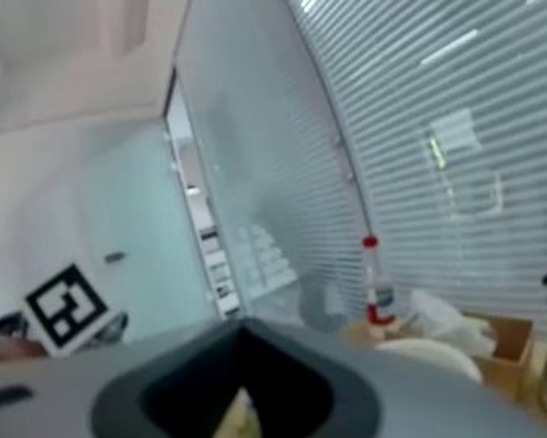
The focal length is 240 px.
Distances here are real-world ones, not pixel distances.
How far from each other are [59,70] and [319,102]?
10.386 feet

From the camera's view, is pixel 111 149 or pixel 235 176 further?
pixel 111 149

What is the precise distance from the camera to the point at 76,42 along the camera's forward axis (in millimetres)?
1795

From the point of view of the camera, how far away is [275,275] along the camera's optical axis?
107.5 centimetres

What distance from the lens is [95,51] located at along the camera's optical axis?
203.6 centimetres

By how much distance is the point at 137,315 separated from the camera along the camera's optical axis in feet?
6.493

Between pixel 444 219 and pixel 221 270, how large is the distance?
7.573ft

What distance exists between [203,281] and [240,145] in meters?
1.726

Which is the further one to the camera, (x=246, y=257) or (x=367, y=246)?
(x=246, y=257)

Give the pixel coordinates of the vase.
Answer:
[432,354]

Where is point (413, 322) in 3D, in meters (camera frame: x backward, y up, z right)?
(-0.408, -0.194, 0.263)

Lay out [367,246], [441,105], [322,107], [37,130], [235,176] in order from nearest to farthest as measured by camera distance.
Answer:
[441,105]
[367,246]
[322,107]
[235,176]
[37,130]

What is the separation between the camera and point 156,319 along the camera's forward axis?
2.060 m

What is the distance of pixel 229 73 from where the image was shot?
94.9 centimetres

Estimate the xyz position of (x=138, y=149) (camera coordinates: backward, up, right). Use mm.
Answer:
(-2171, 716, -1389)

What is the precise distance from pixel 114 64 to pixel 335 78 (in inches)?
118.05

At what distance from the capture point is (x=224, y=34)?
0.884 meters

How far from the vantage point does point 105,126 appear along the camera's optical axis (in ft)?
6.648
